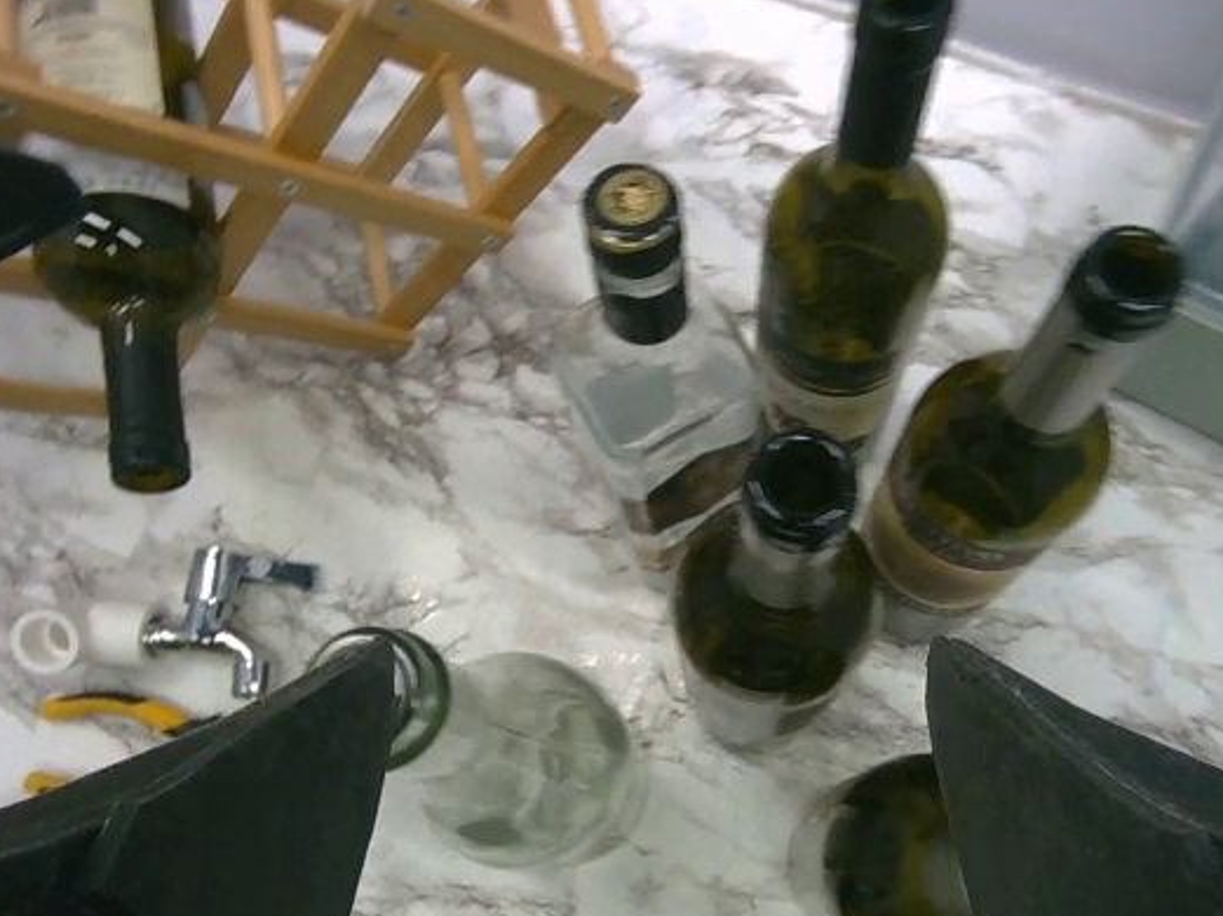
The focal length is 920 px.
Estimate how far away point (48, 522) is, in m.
0.533
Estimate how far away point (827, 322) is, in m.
0.366
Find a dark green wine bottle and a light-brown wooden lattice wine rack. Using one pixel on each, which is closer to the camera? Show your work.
Dark green wine bottle: pixel (775, 583), depth ≈ 25.5 cm
Light-brown wooden lattice wine rack: pixel (395, 19), depth ≈ 34.8 cm
Comparison: 25.5 < 34.8
Answer: dark green wine bottle
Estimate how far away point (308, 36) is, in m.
0.641
